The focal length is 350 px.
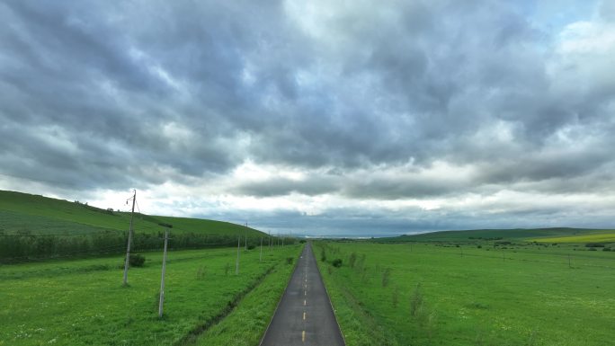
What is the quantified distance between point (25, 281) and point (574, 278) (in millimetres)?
91247

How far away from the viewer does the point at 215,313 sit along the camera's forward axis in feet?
98.9

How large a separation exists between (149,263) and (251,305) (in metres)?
51.7

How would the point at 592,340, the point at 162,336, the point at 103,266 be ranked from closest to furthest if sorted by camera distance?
the point at 162,336, the point at 592,340, the point at 103,266

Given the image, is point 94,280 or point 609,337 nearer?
point 609,337

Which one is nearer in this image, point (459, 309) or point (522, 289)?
point (459, 309)

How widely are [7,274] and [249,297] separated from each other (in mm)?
39078

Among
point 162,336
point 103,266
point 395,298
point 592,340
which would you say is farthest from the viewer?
point 103,266

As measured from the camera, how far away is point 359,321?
26938mm

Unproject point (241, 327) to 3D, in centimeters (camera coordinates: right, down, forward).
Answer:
(-461, 1080, 2433)

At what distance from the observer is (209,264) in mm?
74125

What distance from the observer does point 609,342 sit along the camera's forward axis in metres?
27.3

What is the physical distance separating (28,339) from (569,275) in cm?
8700

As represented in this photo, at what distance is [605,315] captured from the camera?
3606 cm

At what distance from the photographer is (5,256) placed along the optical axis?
71000 mm

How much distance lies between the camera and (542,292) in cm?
4991

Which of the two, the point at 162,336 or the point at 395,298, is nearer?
the point at 162,336

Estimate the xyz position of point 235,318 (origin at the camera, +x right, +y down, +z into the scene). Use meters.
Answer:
(-5.72, 11.51, 27.53)

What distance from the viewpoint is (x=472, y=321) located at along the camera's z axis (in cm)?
3175

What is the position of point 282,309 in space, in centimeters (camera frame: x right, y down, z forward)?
(-224, 1237, 3155)

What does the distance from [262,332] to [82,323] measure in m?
13.5

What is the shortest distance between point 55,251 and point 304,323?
78.3 metres

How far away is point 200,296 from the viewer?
3700 centimetres
